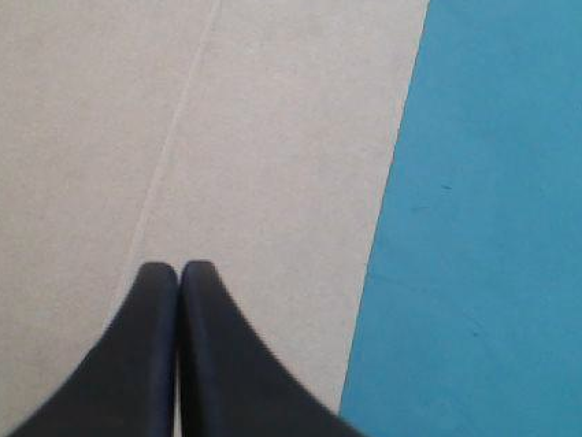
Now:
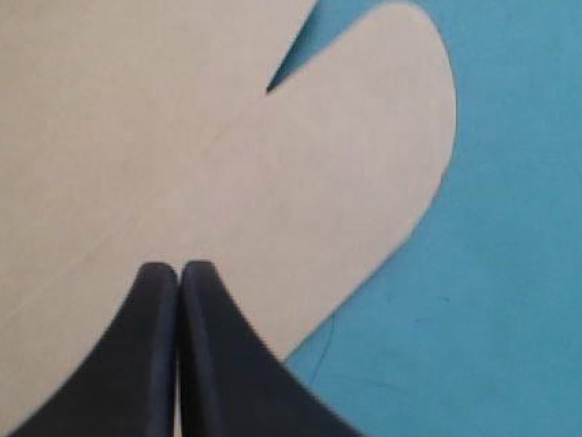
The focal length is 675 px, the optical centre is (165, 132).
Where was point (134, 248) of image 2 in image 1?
[109, 138]
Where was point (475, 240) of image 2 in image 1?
[483, 131]
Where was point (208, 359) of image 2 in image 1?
on the gripper
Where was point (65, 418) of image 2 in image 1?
on the gripper
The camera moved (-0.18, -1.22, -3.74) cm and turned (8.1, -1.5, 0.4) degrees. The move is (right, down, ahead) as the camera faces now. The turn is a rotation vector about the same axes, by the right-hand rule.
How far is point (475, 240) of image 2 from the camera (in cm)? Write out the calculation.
In image 1: (483, 131)
Lens distortion: small
Without the rotation = (483, 131) rotated by (-8.1, 1.5, -0.4) degrees = (508, 225)
Disparity in x = 508 − 475 = 33 px
Pixels from centre = 508 − 165 = 343 px
Depth = (focal length × move right − pixels from centre × move ahead) ÷ disparity = (675 × (-0.18) − 343 × (-3.74)) ÷ 33 = (-121.5 − (-1282.82)) ÷ 33 = 1161.32 ÷ 33 = 35.2 cm
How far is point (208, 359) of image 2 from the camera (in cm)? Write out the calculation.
In image 1: it moves with the camera, so can't triangulate
Estimated depth ≈ 8.6 cm
